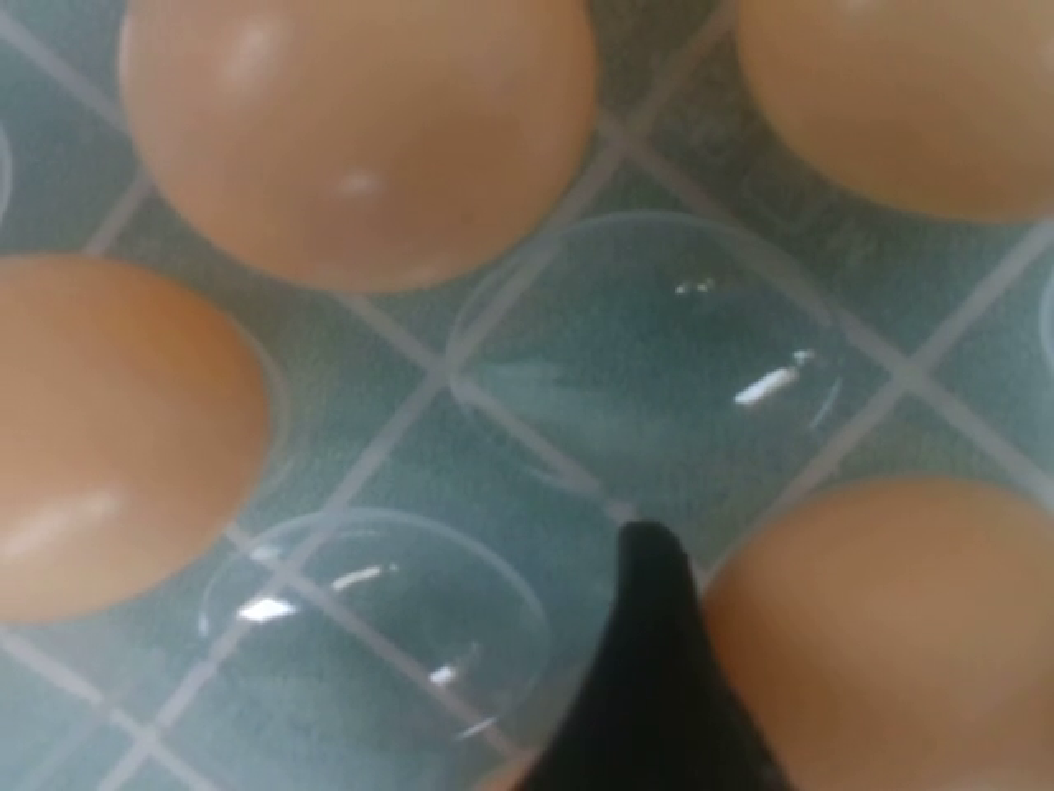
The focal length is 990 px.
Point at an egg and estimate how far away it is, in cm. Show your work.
Location: (137, 412)
Edge pixels: (135, 266), (135, 595)
Size in the image = 595 − 266 = 329 px
Actual size ≈ 3.9 cm
Depth = focal length × actual size / size in the image = 990 × 3.9 / 329 = 11.7 cm
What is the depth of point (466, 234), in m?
0.100
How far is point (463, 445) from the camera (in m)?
0.140
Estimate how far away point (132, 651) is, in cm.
15.6
